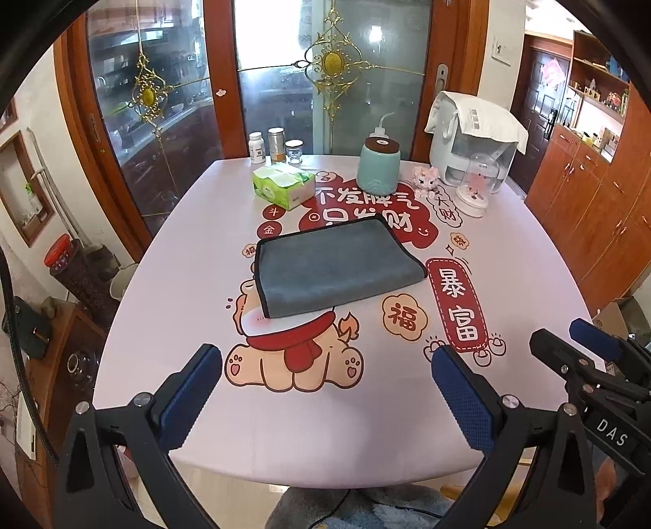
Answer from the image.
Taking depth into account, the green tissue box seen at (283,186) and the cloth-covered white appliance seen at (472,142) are 55.8 cm apart.
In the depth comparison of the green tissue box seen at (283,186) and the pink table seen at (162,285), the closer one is the pink table.
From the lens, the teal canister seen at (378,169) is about 56.8 cm away.
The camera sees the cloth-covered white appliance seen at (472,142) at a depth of 56.1 cm.
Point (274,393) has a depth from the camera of 32.5 cm.
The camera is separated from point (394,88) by 62.6 cm.
